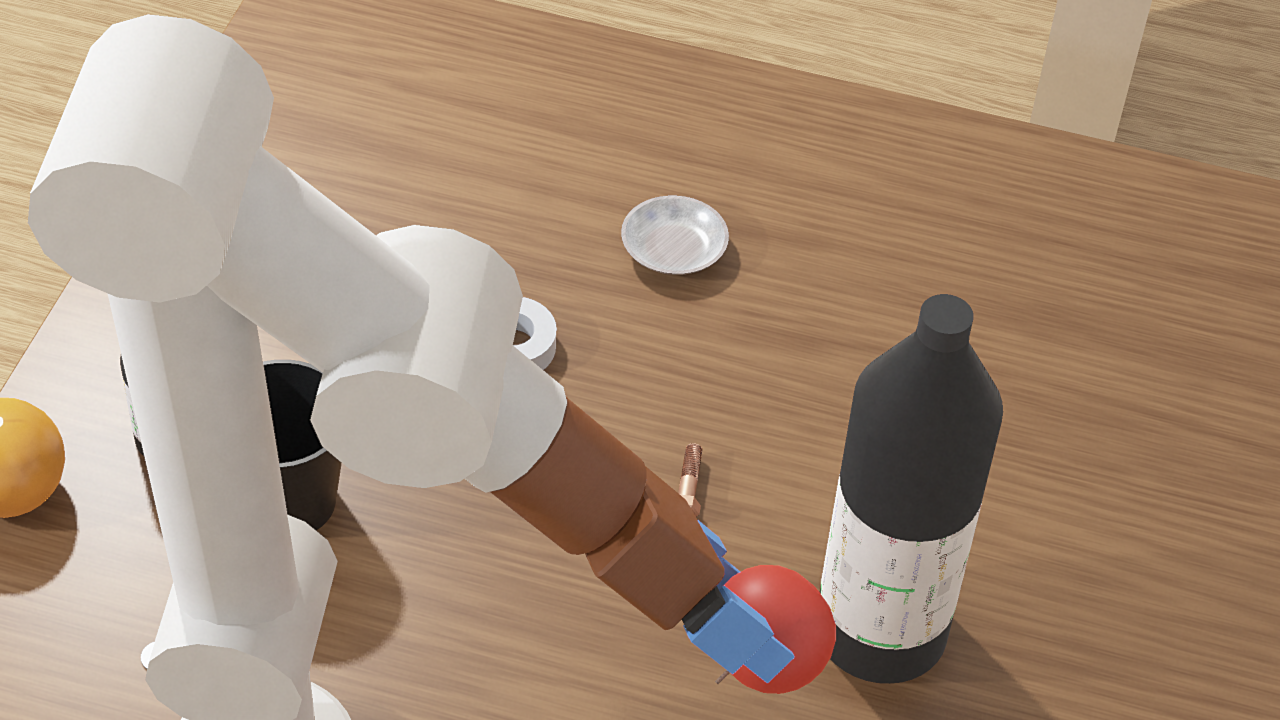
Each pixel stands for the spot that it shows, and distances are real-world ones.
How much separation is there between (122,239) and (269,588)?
11.73 inches

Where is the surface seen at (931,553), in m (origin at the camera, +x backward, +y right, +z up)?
(-1.440, 0.176, -0.117)

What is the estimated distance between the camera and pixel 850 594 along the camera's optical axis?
58.76 inches

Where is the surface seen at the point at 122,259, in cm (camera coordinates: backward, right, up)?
(-105.6, -22.9, 4.5)

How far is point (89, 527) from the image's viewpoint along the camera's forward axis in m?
1.60

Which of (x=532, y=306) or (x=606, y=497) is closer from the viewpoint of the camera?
(x=606, y=497)

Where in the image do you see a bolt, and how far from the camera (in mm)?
(691, 476), 1632 mm

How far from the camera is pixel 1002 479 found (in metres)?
1.66

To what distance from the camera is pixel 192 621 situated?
1.30 metres

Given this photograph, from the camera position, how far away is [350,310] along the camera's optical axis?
1110 mm

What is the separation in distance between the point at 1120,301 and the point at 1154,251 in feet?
0.20

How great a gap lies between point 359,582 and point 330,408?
18.21 inches

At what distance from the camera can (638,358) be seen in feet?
5.64

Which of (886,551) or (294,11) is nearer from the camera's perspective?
(886,551)

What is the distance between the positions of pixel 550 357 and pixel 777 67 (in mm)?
365

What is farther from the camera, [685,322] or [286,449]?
[685,322]

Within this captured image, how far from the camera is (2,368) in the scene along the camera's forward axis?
9.122 feet

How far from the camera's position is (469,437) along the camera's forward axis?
114.0 cm
